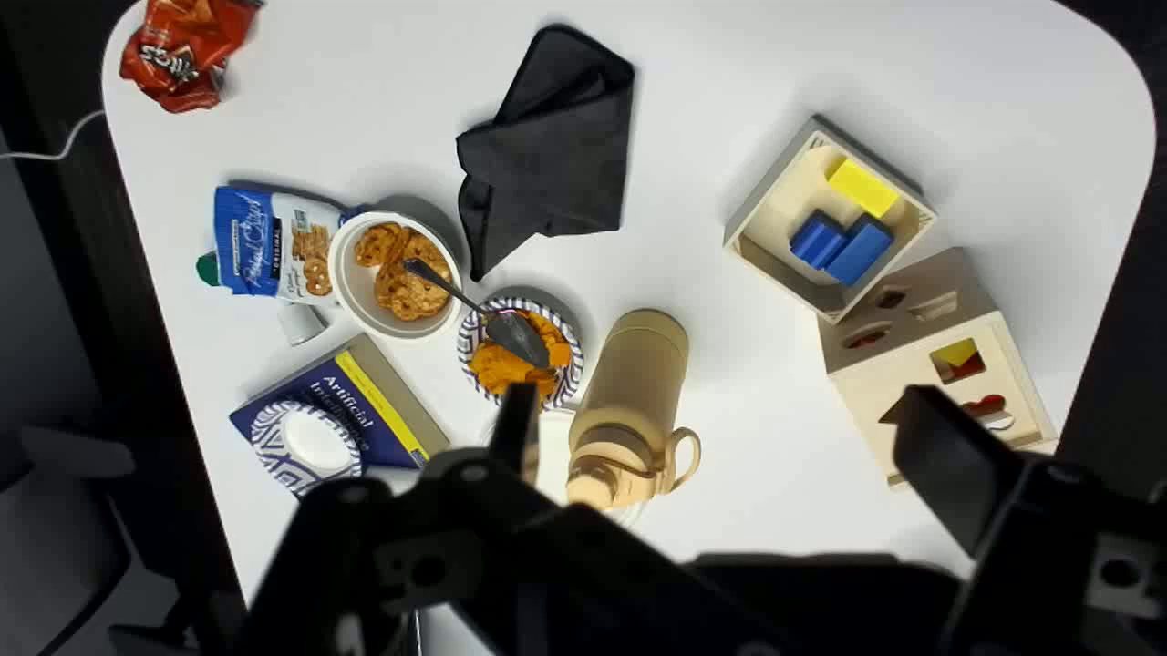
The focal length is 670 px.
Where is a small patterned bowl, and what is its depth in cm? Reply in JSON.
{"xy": [471, 331], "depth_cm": 76.3}
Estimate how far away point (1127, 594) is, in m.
0.11
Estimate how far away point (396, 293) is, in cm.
75.5
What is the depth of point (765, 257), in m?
0.65
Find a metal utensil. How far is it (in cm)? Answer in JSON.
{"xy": [508, 329], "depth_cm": 74.9}
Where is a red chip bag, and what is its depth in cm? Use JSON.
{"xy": [192, 33], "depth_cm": 67.4}
